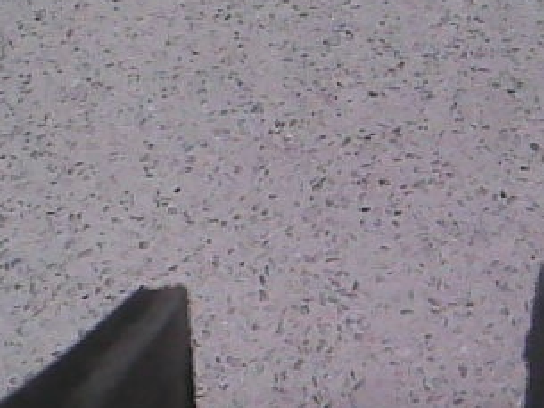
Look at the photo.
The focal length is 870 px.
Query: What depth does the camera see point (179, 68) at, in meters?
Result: Its depth is about 0.28 m.
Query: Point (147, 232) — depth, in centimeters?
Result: The depth is 25 cm.
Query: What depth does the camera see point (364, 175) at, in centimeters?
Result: It's roughly 26 cm from the lens.
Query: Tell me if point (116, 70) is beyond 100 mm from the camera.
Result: yes
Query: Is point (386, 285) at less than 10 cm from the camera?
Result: no
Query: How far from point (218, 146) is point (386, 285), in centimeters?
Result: Roughly 7 cm in a straight line.
